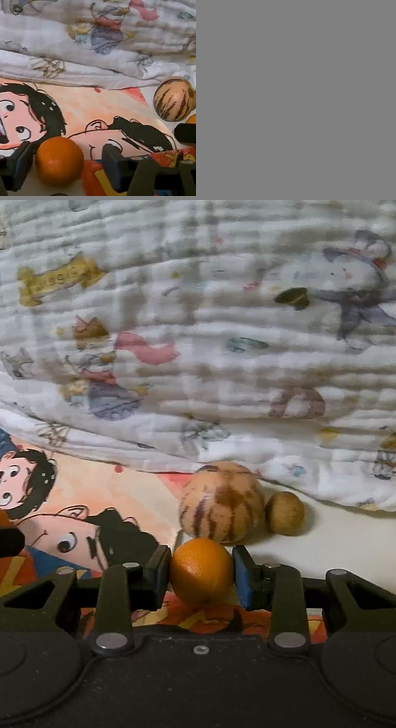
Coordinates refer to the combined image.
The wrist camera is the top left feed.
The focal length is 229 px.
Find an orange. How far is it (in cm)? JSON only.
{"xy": [59, 161], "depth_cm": 14.3}
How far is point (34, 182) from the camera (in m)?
0.149
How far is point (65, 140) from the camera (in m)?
0.154
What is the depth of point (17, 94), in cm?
21.0
